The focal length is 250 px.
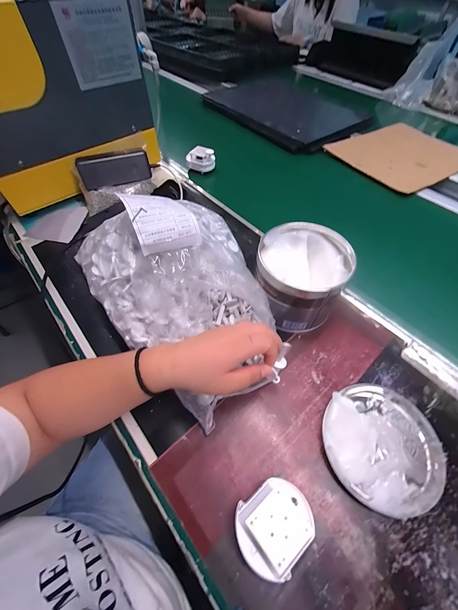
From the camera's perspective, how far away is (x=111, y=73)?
0.45 metres

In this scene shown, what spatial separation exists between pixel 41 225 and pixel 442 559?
2.491ft

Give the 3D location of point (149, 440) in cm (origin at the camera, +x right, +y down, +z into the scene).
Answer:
(-9.3, 15.9, 29.6)

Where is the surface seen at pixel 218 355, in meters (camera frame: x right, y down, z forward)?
(-0.010, 0.051, 0.252)

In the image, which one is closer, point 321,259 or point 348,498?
point 348,498

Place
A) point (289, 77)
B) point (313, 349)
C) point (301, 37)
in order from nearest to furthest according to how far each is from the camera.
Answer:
point (313, 349) → point (289, 77) → point (301, 37)

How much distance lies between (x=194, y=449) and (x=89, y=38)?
2.074 feet

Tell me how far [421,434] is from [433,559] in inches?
4.42

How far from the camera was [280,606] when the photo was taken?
22.2 cm

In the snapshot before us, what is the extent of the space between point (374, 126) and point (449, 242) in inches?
19.24

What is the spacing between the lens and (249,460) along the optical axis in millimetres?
286

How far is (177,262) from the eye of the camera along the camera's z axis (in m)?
0.31

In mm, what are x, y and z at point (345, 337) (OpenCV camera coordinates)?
(174, 49, 376)

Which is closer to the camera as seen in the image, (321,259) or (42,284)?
(321,259)

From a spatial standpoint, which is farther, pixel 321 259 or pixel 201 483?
pixel 321 259

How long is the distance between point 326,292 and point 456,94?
47.54 inches

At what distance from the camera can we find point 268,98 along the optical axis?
2.851 ft

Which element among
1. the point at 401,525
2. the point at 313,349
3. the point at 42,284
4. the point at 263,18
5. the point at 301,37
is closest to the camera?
the point at 401,525

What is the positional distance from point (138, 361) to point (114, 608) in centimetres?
20.6

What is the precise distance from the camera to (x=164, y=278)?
30.9 cm

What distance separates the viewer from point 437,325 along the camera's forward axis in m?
0.68

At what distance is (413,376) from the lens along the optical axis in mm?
346

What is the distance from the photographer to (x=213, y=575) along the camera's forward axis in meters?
0.23
